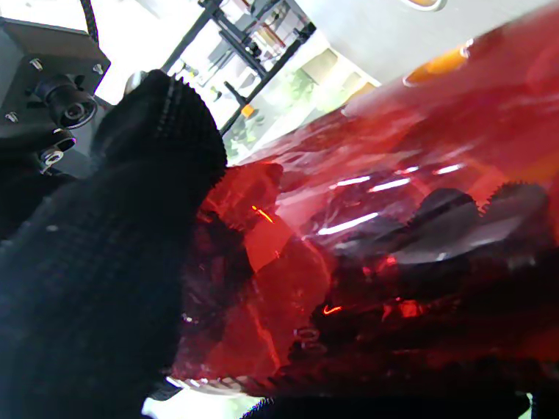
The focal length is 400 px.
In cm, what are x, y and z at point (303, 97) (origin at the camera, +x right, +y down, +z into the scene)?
(6.0, -26.3, 96.7)

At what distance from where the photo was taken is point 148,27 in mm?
2974

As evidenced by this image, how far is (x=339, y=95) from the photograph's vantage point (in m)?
0.918

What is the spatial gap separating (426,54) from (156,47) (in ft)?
9.715

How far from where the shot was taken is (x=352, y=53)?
79.0cm

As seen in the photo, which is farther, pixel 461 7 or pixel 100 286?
pixel 461 7

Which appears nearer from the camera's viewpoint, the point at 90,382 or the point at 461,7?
the point at 90,382

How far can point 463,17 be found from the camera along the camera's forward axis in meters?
0.281

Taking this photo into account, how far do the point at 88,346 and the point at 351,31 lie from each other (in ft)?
2.178

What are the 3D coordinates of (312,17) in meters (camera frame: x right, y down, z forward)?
(0.071, -0.385, 0.830)

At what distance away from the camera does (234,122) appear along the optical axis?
1.072 meters

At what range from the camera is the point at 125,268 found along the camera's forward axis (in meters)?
0.064

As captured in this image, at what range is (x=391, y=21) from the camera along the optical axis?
42.8 cm

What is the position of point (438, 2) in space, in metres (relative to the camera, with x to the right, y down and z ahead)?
(0.101, -0.131, 0.249)

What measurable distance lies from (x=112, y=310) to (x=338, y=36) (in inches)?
30.84

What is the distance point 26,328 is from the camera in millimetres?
57

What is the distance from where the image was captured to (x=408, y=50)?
0.454m

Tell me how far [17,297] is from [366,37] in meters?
0.600
